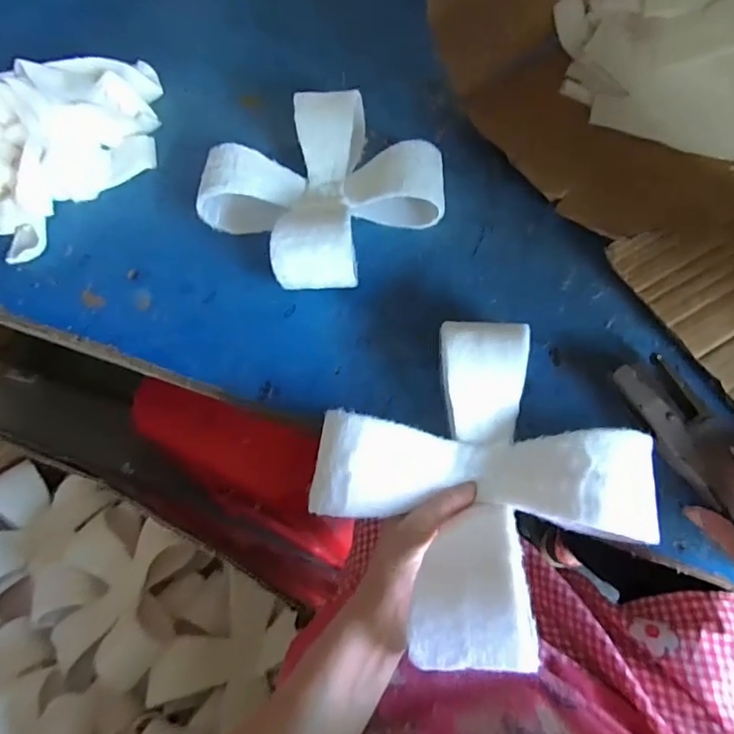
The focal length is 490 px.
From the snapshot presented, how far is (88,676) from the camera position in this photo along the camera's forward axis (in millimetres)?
797

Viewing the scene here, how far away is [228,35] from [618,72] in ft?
1.856

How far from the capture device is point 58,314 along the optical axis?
0.561 metres

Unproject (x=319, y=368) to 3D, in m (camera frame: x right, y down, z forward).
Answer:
(-0.043, -0.001, 0.500)

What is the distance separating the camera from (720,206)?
0.477 meters

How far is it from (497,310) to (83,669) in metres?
0.782

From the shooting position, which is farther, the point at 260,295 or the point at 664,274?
the point at 260,295

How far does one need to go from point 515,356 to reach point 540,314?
0.349ft

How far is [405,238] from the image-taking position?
0.536 m

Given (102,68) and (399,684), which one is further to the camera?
(102,68)

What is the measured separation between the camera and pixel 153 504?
0.720 metres

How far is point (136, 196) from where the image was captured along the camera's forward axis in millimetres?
633

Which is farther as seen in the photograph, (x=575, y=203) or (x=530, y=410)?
(x=575, y=203)

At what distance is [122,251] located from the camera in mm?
598

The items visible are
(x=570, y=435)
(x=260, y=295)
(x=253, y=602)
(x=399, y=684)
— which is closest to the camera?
(x=570, y=435)

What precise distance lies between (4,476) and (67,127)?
2.093 ft

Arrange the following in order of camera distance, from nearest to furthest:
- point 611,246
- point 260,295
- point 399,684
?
point 399,684
point 611,246
point 260,295

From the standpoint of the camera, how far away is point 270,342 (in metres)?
0.515

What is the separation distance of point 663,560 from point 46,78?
862 millimetres

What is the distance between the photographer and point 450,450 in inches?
16.22

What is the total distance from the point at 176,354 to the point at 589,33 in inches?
25.74

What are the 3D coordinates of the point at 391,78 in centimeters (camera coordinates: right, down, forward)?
(3.6, -40.5, 65.6)

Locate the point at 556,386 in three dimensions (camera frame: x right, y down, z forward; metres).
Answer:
(0.180, 0.017, 0.448)
